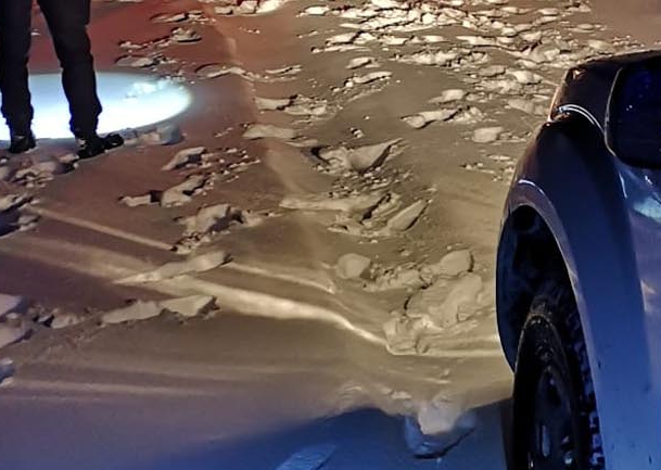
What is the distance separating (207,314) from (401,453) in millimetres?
1142

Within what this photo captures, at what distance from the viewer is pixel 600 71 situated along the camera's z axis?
8.93 ft

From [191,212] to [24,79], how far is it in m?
1.41

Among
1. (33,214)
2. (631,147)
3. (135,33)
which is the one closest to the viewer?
(631,147)

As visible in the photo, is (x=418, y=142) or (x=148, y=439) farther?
(x=418, y=142)

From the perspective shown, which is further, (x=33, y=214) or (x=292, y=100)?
(x=292, y=100)

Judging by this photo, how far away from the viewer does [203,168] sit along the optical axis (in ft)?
18.6

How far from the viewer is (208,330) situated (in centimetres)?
405

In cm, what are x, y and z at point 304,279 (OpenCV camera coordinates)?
(-10, 17, 443)

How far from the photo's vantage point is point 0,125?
6.58 meters

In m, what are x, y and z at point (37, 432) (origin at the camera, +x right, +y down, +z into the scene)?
(-0.87, 0.58, 3.46)

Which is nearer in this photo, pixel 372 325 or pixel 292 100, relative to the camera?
pixel 372 325

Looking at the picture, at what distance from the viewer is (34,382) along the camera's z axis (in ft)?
12.3

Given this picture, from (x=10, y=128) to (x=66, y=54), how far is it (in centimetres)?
53

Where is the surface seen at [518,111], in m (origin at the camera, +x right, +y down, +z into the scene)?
(1.10, -0.73, 6.47)

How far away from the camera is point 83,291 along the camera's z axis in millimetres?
4381

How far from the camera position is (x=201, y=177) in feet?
18.2

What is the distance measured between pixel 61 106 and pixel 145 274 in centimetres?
269

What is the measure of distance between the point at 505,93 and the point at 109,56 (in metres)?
2.92

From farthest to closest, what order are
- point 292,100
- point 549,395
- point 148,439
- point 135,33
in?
point 135,33 → point 292,100 → point 148,439 → point 549,395

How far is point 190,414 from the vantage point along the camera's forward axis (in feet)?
11.5

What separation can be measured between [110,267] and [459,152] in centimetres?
208

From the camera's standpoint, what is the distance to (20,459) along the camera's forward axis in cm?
333
